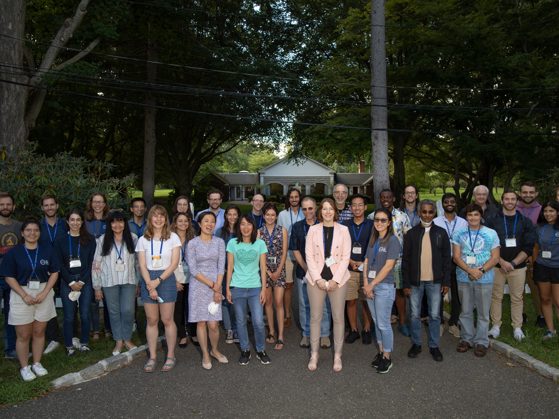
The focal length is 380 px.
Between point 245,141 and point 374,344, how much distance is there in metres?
22.1

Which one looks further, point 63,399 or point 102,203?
point 102,203

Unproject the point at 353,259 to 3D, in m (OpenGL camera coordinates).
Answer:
(1.02, -0.68, -5.19)

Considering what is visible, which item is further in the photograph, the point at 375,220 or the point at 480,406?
the point at 375,220

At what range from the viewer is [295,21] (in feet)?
71.1

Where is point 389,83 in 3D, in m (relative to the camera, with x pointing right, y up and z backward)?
(5.46, 6.23, -18.73)

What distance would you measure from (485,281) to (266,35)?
20.5 meters

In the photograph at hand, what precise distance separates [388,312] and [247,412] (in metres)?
1.98

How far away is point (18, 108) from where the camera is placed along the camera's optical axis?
35.1 ft

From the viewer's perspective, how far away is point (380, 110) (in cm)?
989

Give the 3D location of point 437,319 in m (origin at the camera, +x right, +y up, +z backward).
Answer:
(1.97, -1.38, -4.72)

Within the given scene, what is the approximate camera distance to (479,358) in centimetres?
468

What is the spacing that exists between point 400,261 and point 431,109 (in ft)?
47.1

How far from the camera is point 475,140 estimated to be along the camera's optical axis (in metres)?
16.8

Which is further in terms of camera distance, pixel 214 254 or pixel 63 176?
pixel 63 176

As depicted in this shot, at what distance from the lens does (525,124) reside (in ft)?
50.0

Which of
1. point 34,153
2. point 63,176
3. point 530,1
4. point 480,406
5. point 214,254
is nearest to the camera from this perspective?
point 480,406

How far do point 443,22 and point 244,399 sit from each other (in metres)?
18.1

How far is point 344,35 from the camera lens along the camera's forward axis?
17.2m

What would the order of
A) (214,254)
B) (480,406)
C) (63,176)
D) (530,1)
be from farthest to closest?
1. (530,1)
2. (63,176)
3. (214,254)
4. (480,406)

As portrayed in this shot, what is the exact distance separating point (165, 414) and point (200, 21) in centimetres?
1939

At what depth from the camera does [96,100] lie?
73.0ft

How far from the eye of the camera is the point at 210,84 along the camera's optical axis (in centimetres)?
1962
